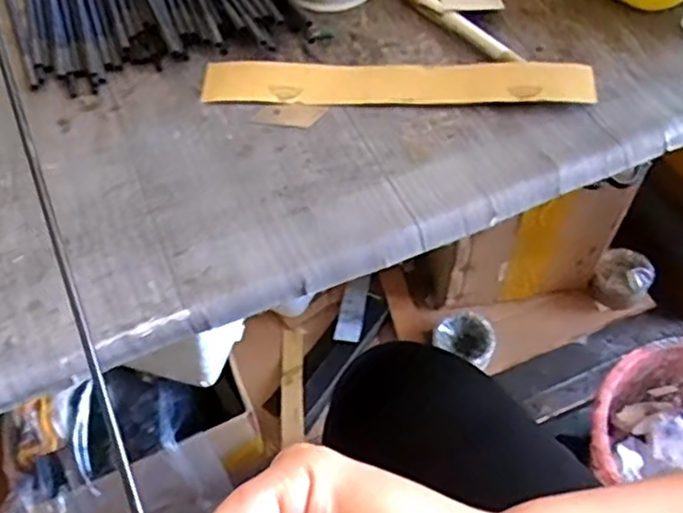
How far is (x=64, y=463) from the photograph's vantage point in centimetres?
78.9

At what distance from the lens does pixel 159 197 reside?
0.36m

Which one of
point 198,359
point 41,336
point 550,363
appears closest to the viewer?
point 41,336

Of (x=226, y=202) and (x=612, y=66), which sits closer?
(x=226, y=202)

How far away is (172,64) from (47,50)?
0.08 metres

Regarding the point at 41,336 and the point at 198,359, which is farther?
the point at 198,359

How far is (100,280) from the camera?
0.33 metres

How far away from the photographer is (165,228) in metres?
0.35

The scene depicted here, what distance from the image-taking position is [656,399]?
0.99 meters

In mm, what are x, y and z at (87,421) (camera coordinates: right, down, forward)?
(-306, 198, 796)

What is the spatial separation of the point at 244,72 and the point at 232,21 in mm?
39

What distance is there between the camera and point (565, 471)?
49.1 cm

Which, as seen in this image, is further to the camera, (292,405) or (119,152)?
(292,405)

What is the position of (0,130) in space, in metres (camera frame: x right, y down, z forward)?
(-0.204, -0.076, 0.397)

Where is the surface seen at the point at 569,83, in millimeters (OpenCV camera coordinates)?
(131, -99, 381)

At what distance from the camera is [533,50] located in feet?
1.35

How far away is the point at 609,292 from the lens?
106.0 cm

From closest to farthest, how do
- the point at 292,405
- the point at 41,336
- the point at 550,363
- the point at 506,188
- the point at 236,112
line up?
the point at 41,336 < the point at 506,188 < the point at 236,112 < the point at 292,405 < the point at 550,363

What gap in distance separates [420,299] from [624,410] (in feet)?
1.18

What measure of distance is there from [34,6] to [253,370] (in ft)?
2.21

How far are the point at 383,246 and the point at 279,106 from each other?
11.7 cm

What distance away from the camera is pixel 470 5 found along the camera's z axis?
0.43 m

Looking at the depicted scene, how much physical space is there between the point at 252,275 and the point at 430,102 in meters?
0.15
